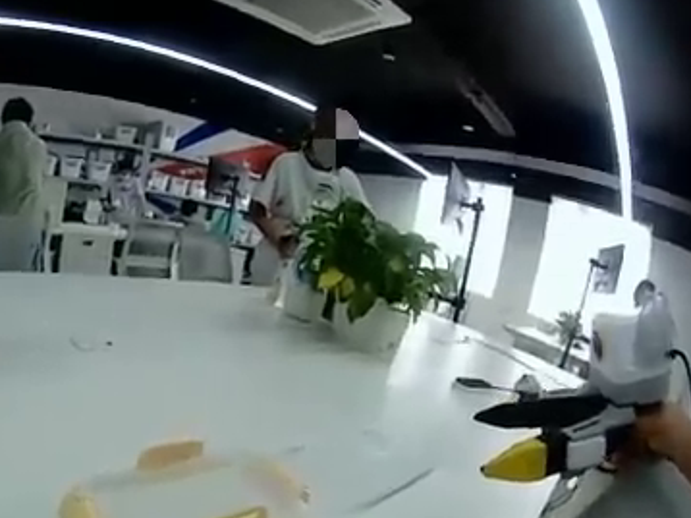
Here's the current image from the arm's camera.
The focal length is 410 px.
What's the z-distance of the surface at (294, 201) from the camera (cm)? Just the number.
183

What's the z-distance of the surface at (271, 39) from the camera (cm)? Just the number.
372

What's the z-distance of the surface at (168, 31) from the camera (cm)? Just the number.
352

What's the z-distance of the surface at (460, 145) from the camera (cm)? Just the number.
540

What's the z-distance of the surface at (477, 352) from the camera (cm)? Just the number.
132

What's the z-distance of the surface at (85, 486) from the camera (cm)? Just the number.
23

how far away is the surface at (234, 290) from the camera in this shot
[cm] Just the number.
130

